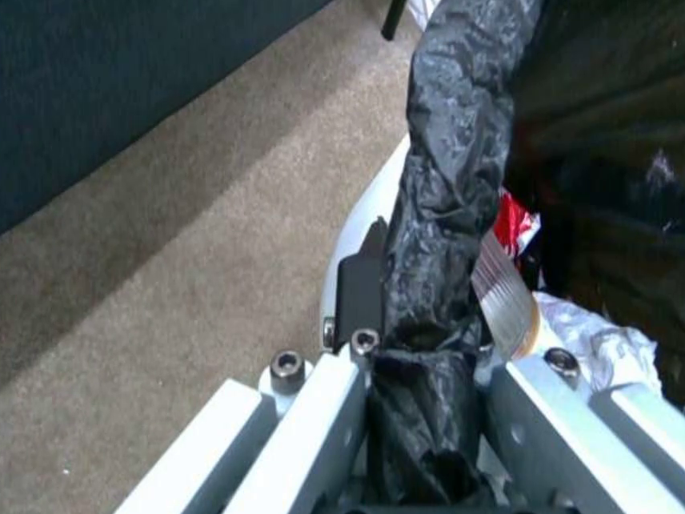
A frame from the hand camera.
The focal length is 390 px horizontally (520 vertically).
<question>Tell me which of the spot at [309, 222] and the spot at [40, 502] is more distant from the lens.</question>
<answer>the spot at [309, 222]</answer>
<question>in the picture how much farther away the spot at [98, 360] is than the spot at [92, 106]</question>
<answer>16.4 centimeters</answer>
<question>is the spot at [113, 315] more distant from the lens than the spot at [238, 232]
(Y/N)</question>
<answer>N</answer>
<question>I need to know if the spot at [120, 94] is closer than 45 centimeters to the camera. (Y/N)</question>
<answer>Y</answer>
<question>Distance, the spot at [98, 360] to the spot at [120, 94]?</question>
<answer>24.7 centimeters</answer>
